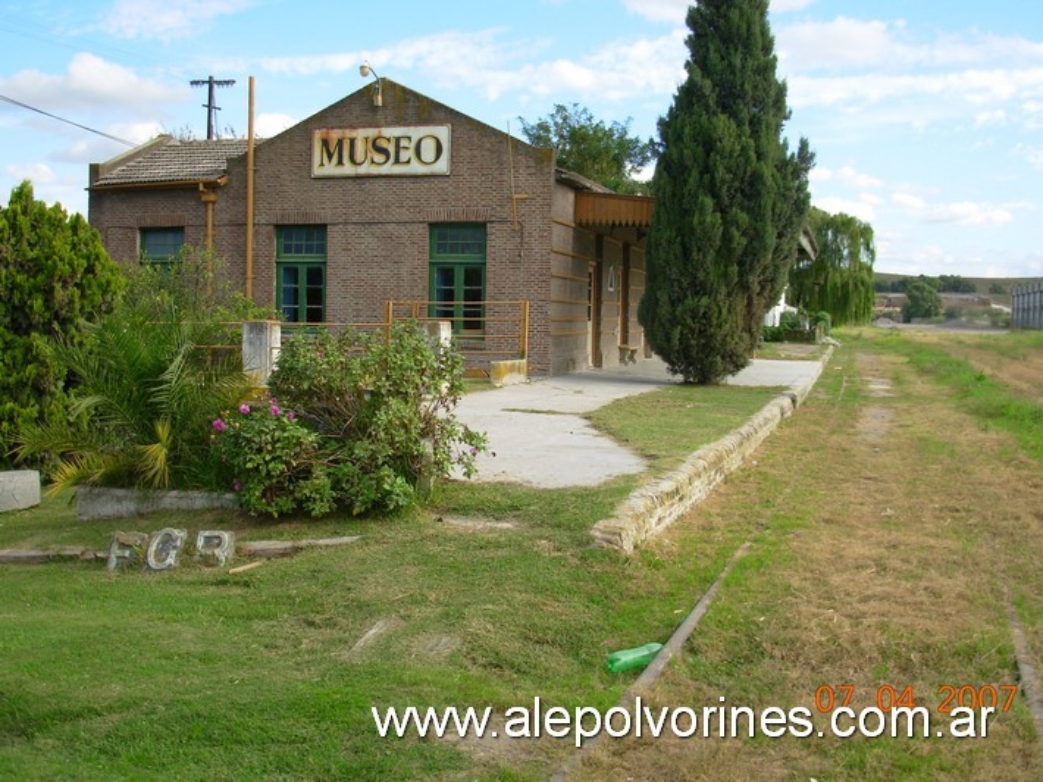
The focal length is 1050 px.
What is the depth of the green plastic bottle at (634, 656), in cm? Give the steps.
Endpoints: (606, 661), (662, 647)
True size ≈ 28.5 cm
Apparent size = √((662 − 606)² + (661 − 647)²) = 58 px
Distance from the camera = focal length × true size / apparent size = 1050 × 28.5 / 58 = 515.9 cm
